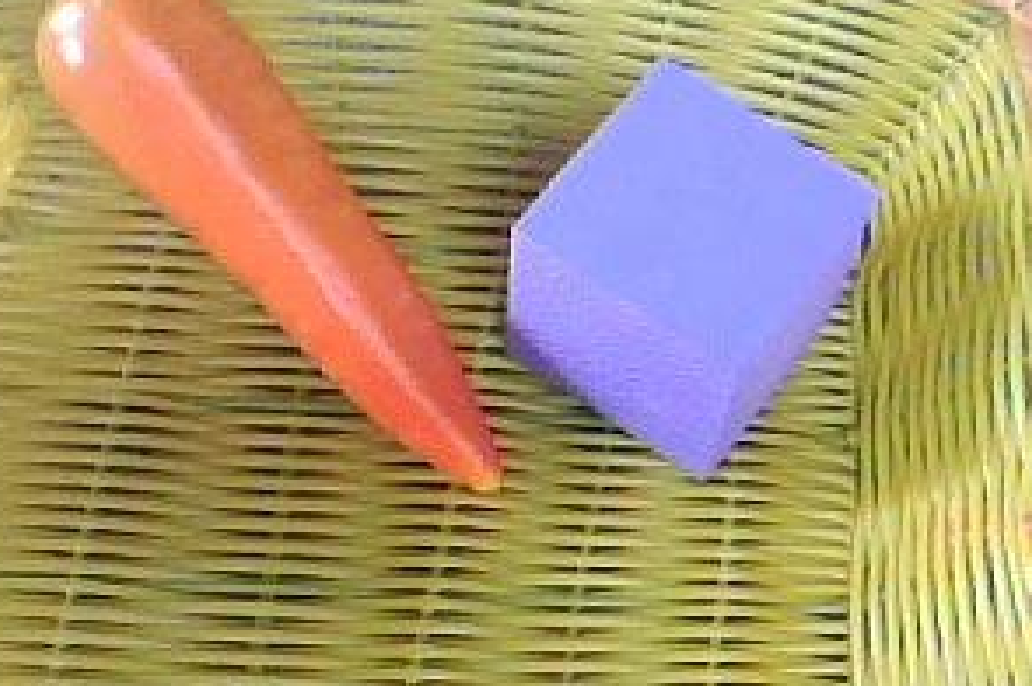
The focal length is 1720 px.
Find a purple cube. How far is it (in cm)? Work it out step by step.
Pixel: (683, 260)
Endpoints: (584, 402), (772, 119)
Size in pixels = √((772 - 584)² + (402 - 119)²) = 340 px
Real size ≈ 7.8 cm
Depth = focal length × real size / size in pixels = 1720 × 7.8 / 340 = 39.5 cm
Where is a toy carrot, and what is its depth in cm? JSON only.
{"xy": [152, 68], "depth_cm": 36.5}
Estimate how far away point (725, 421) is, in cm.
38.7
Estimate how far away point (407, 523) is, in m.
0.40
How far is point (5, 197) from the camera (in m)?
0.40
